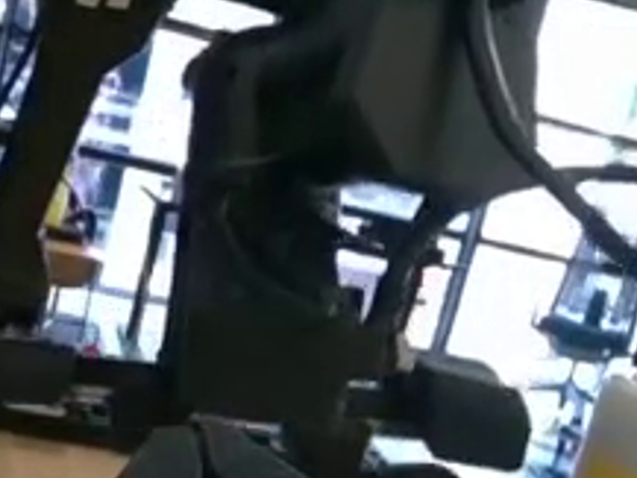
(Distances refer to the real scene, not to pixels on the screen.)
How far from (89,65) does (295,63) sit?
33.4 centimetres

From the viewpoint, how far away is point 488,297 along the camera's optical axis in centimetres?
513.9

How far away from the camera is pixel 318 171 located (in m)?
0.284

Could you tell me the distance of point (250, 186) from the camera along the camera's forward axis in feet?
1.014

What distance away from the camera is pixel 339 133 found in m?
0.271

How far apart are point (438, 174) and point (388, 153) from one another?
16 millimetres

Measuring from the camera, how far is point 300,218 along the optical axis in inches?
12.27

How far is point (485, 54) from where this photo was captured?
27.7 centimetres

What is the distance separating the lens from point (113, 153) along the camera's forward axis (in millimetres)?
4554

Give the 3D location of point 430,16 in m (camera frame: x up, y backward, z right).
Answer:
(0.060, -0.276, 0.028)

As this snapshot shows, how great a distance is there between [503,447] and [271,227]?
10.8 cm

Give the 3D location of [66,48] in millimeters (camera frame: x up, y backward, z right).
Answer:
(118, -580, -156)

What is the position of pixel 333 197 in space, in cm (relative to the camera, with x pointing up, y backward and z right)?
(1.2, -30.2, 0.3)

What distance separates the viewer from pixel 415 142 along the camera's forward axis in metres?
0.269

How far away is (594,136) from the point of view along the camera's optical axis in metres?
5.306
